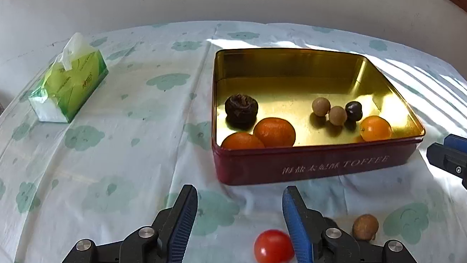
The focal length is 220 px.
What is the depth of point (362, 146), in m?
0.17
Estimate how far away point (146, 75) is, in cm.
33.3
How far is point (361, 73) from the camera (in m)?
0.31
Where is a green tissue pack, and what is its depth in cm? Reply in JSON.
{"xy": [76, 72], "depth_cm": 26.9}
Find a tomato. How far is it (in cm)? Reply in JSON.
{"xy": [274, 251], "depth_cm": 13.8}
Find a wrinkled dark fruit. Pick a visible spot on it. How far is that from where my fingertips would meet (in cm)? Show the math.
Where the fingertips would meet: at (238, 190), depth ~ 13.1 cm
Wrinkled dark fruit: at (242, 108), depth ~ 24.4 cm
Ahead = object depth - fingertip depth = 24.4 - 13.1 = 11.3 cm
Right of the fingertips ~ 0.4 cm
Down from the fingertips ~ -6.2 cm
Total distance = sqrt(ahead**2 + right**2 + down**2) = sqrt(11.3**2 + 0.4**2 + (-6.2)**2) = 12.9 cm
